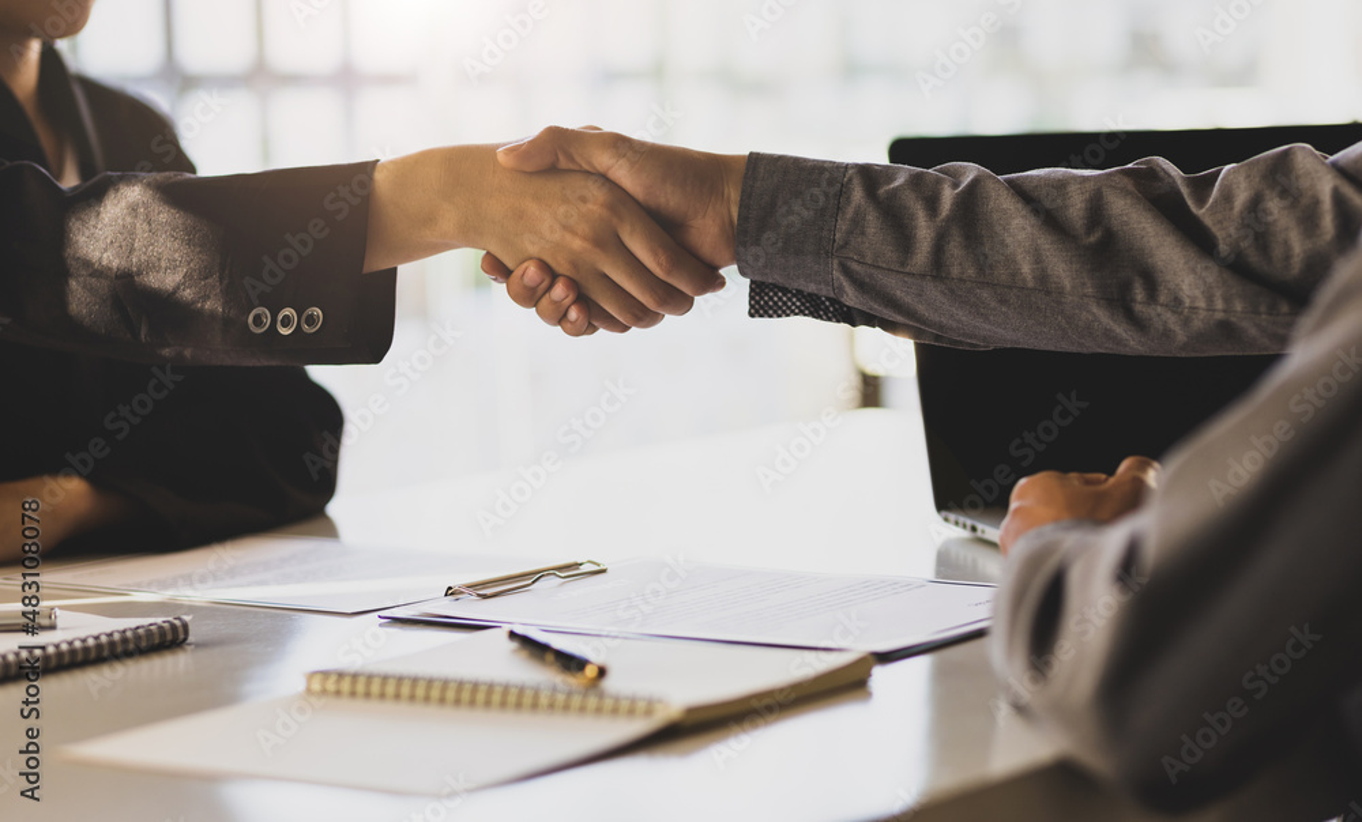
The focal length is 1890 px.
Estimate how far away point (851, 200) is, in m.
1.295
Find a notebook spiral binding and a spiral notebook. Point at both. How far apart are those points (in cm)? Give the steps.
Notebook spiral binding: at (480, 693), depth ≈ 85.9 cm
Spiral notebook: at (478, 712), depth ≈ 85.1 cm
Difference in the image plane ≈ 0.7 cm
Depth difference = 85.9 - 85.1 = 0.8 cm
Total distance = √(difference in the image plane² + depth difference²) = √(0.7² + 0.8²) = 1.1 cm
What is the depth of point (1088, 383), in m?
1.263
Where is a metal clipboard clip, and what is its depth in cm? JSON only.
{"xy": [526, 579], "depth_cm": 111.7}
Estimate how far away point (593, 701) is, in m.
0.841
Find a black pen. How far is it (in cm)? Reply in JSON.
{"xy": [556, 655], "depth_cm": 89.9}
